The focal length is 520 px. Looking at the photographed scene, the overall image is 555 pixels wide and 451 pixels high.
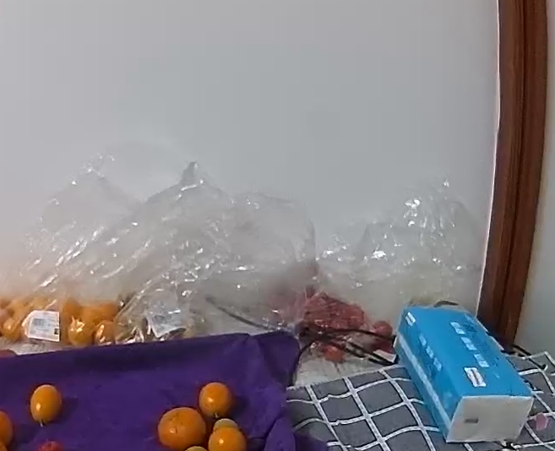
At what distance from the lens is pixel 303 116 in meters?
0.687

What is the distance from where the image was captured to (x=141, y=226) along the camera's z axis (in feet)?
2.108

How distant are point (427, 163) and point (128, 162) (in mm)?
408

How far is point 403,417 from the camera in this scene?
0.453 meters

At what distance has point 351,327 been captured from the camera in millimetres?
603

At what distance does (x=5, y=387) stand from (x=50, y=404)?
0.087m

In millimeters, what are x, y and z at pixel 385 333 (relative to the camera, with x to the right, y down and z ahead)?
(132, 126, 611)

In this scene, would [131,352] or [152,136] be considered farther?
[152,136]

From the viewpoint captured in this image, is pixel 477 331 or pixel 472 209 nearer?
pixel 477 331

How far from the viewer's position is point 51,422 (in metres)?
0.446

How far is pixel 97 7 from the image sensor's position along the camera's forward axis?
0.612 meters

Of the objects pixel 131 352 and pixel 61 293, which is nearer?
pixel 131 352

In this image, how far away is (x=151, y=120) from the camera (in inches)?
26.01

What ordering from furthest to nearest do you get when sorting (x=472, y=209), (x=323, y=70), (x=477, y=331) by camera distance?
(x=472, y=209)
(x=323, y=70)
(x=477, y=331)

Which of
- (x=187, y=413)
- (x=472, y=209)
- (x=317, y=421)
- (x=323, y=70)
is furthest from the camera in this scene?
(x=472, y=209)

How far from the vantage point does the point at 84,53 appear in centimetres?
62.5

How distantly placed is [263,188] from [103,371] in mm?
321

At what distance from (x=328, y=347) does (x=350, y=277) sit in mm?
114

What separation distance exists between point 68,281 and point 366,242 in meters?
0.390

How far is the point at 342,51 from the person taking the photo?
67.1 centimetres

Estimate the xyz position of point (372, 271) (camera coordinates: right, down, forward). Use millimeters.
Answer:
(121, 56, 659)

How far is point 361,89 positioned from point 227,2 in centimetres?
20.7

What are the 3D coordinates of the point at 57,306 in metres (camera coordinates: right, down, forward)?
(-0.278, 0.093, 0.611)
